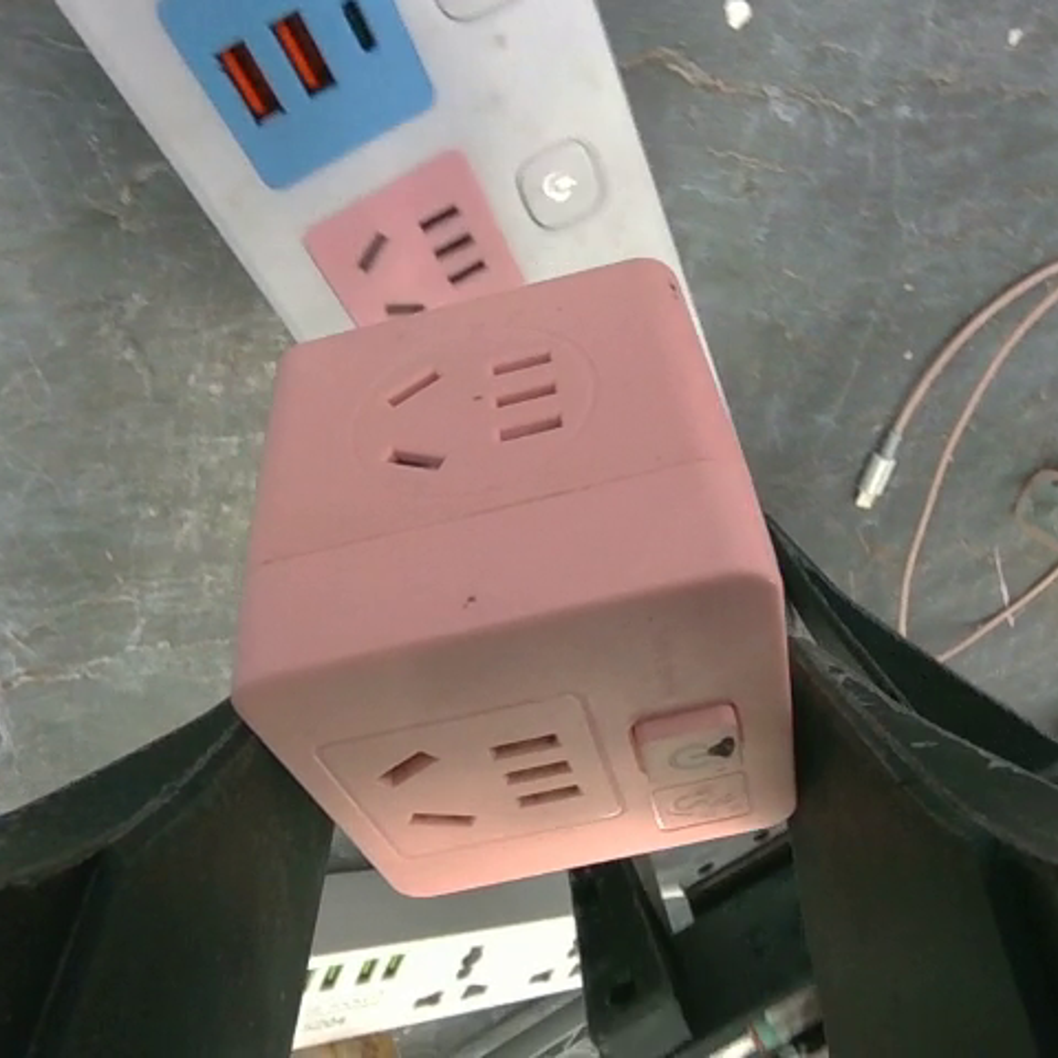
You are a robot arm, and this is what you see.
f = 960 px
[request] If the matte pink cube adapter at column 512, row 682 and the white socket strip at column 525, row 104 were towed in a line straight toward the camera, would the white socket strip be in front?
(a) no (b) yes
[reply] (a)
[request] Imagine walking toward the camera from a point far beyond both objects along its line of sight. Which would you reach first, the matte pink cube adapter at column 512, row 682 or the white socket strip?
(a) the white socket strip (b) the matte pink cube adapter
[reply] (a)
